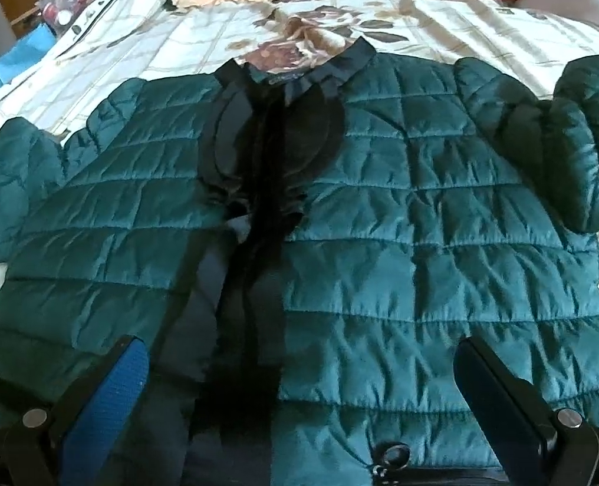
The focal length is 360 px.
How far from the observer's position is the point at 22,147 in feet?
0.875

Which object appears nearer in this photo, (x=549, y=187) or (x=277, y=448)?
(x=277, y=448)

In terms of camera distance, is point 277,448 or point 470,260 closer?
point 277,448

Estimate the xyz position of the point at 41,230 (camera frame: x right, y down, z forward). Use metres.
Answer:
(-0.203, -0.008, 0.232)

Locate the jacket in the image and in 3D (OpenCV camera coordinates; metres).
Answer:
[351,230], at (0.030, -0.007, 0.209)

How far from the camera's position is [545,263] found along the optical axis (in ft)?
0.568

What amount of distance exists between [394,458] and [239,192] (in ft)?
0.600

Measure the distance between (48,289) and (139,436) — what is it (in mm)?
125

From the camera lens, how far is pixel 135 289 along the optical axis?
19.3 cm

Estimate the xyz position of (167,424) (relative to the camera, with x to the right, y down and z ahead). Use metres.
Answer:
(-0.062, 0.087, 0.148)

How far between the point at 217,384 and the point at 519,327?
0.506 feet

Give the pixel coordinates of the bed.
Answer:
(104, 78)

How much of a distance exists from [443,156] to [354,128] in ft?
0.234

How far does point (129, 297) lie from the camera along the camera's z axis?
0.623 feet

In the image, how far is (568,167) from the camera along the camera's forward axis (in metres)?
0.185

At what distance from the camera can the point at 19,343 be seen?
0.578ft

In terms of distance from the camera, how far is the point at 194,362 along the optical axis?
0.557 ft

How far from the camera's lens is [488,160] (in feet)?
0.743

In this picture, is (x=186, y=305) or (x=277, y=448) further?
(x=186, y=305)
